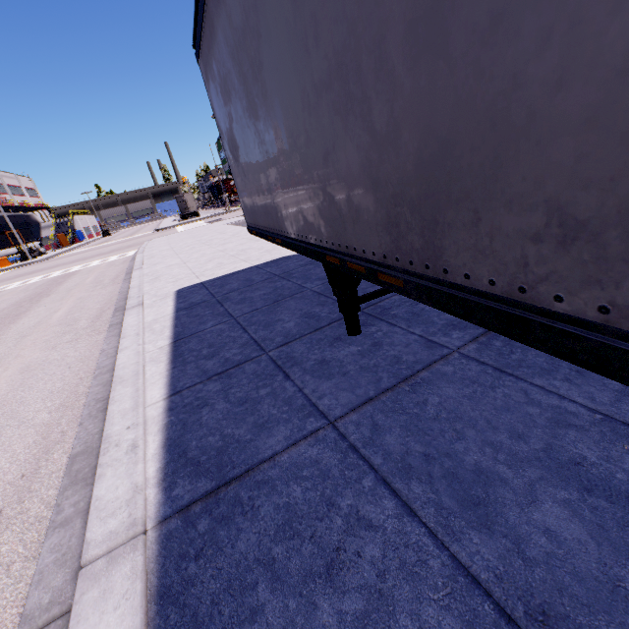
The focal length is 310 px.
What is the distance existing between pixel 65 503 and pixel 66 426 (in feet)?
4.59

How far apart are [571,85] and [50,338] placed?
28.2ft

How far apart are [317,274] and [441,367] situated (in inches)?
135

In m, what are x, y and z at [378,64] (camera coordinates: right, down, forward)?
(0.28, -1.07, 1.35)

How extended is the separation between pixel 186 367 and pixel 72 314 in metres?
6.87

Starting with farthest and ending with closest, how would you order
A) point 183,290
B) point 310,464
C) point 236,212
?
point 236,212 > point 183,290 > point 310,464

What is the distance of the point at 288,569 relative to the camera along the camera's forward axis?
1.44 m

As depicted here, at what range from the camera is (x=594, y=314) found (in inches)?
35.6

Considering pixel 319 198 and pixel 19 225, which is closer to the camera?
pixel 319 198

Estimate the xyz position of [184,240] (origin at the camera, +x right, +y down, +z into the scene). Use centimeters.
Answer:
(-705, -401, 1702)

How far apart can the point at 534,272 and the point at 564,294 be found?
0.11 meters

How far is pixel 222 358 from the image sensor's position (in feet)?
11.5

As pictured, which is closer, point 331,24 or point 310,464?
point 331,24

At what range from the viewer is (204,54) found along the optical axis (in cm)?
426

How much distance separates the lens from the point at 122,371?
3686mm

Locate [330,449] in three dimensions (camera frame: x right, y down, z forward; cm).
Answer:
(10, 87, 201)

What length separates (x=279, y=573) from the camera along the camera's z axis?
1.44m

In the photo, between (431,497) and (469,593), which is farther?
(431,497)

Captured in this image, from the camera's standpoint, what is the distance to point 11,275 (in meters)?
25.2

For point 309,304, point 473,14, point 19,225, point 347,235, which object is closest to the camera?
point 473,14

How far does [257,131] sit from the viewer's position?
325 cm

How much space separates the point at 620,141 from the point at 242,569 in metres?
2.06

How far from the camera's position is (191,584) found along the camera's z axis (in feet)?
4.85
